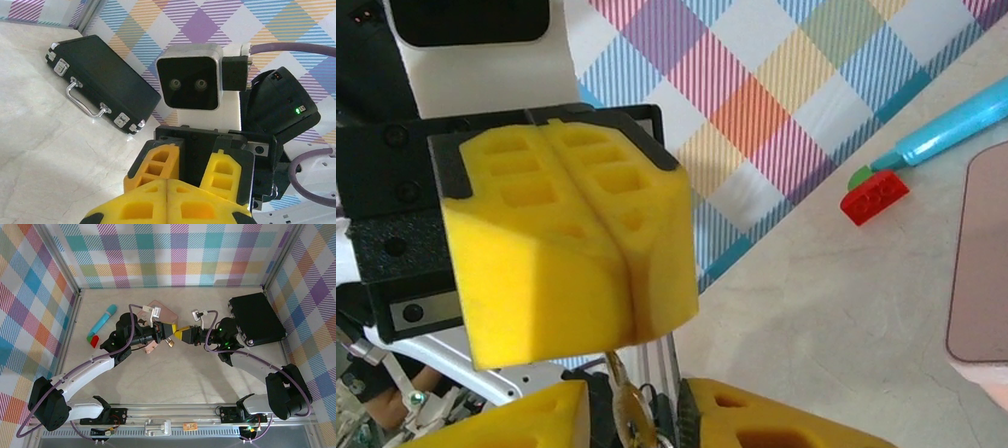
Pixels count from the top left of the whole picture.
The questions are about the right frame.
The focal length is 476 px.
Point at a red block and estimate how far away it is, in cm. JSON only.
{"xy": [876, 193], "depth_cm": 50.8}
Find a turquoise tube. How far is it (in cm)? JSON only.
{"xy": [957, 128], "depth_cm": 47.0}
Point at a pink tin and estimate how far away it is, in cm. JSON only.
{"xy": [985, 255], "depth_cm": 28.0}
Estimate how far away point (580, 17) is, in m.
0.64
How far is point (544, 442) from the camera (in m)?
0.07
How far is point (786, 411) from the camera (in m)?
0.07
